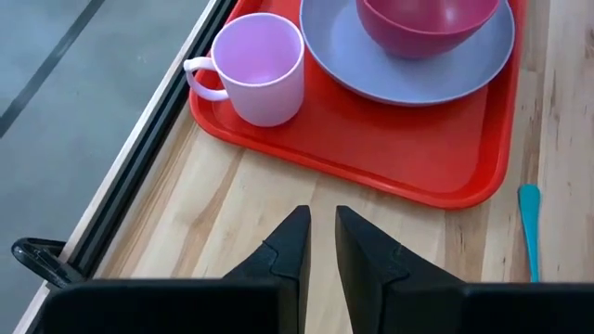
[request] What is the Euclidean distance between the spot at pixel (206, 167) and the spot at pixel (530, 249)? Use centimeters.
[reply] 34.1
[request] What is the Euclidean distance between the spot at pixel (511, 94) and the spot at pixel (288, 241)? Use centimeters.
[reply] 36.4
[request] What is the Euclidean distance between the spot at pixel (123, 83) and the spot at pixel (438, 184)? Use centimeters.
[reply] 156.0
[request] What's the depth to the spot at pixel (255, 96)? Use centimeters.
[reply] 27.8
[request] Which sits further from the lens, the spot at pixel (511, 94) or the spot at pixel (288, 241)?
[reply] spot at pixel (511, 94)
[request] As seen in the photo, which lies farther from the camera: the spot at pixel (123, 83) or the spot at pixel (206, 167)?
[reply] spot at pixel (123, 83)
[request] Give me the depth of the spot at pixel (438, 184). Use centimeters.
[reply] 31.6
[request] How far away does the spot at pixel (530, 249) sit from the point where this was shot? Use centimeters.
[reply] 28.9
